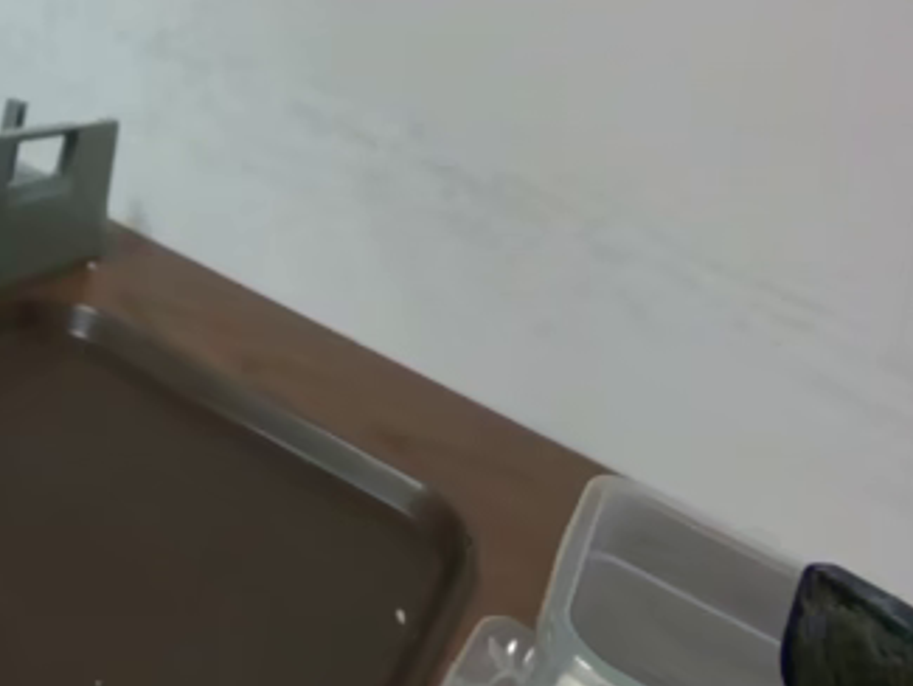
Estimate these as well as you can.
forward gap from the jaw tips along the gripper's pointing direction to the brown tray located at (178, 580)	9 inches
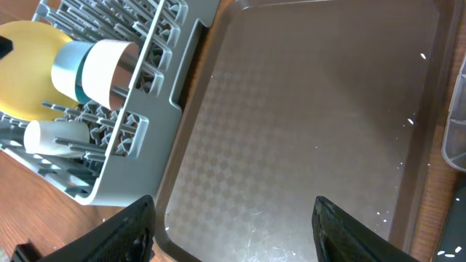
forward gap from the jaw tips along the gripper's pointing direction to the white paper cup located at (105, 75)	11 inches
